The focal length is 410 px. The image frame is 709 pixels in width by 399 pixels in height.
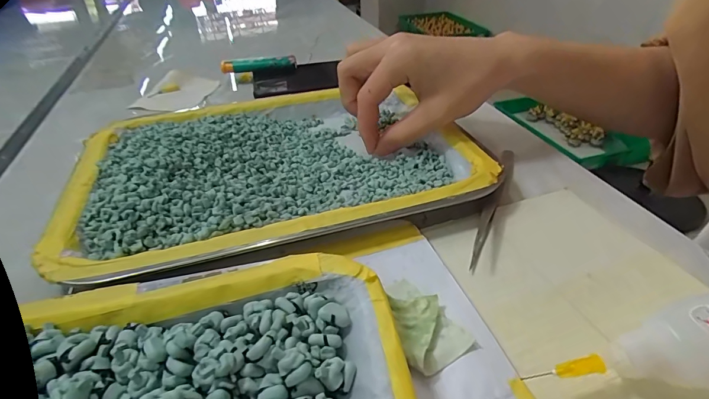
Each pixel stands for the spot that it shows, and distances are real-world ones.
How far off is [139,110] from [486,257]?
14.00 inches

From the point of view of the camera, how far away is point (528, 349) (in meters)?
0.169

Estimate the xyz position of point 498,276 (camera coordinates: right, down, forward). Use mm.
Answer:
(72, 38, 203)

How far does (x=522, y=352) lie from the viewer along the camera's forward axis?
0.167m

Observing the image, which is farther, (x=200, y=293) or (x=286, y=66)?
(x=286, y=66)

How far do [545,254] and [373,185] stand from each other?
0.358ft

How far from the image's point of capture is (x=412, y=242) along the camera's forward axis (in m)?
0.219

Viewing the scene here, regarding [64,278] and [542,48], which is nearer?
[64,278]

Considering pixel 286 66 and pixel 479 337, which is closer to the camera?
pixel 479 337

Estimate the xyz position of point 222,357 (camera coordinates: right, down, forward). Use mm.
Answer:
(-48, 57, 147)

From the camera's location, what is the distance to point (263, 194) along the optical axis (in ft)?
0.822

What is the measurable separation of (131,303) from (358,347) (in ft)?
0.332

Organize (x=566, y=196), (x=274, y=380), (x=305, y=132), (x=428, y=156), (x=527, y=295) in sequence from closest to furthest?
(x=274, y=380), (x=527, y=295), (x=566, y=196), (x=428, y=156), (x=305, y=132)

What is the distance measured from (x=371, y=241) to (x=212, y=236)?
84 mm

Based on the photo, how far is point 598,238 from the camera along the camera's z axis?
22.7cm

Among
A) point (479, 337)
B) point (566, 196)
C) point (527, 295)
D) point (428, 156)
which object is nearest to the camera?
point (479, 337)

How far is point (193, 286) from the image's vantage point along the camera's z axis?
0.588 feet

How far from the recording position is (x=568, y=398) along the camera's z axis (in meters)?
0.152

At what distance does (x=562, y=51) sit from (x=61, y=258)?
12.80 inches

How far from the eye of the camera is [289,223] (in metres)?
0.213

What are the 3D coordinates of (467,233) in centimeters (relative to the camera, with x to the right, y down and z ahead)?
(6.4, 1.9, 22.8)

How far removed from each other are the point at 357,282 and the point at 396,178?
0.116 metres

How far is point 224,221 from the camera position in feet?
0.707
